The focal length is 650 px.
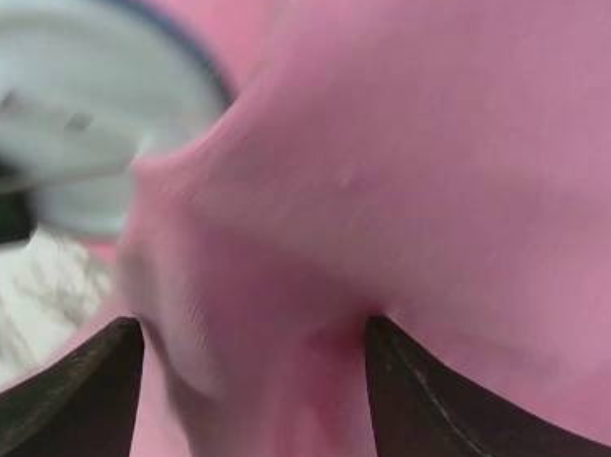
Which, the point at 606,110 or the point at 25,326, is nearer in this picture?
the point at 606,110

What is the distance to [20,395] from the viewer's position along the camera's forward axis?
0.10m

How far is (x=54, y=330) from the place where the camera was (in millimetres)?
281

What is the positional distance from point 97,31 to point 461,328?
12.4cm

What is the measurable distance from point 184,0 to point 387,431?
0.19 metres

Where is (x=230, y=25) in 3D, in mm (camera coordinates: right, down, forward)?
(-28, -74, 236)

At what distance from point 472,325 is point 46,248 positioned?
19.8 cm

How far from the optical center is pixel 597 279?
167 millimetres

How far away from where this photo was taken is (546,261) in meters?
0.17

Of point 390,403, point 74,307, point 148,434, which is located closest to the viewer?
point 390,403

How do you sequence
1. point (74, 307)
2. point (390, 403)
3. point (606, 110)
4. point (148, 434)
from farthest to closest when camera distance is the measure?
point (74, 307), point (148, 434), point (606, 110), point (390, 403)

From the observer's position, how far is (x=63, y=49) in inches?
2.81

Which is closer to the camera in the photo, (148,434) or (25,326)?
(148,434)

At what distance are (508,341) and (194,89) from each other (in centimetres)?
12.4

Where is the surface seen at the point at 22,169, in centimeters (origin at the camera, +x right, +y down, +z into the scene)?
(-3.8, -0.8, 8.5)

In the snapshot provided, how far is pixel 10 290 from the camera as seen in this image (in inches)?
11.61

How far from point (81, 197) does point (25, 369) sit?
235 mm

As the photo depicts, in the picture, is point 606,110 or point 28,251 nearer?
point 606,110

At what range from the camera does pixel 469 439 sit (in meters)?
0.08

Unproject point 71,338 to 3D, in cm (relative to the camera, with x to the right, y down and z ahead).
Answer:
(-10.3, 4.8, 27.6)

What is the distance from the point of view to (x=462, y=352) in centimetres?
17.0

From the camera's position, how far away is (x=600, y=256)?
16.7 centimetres
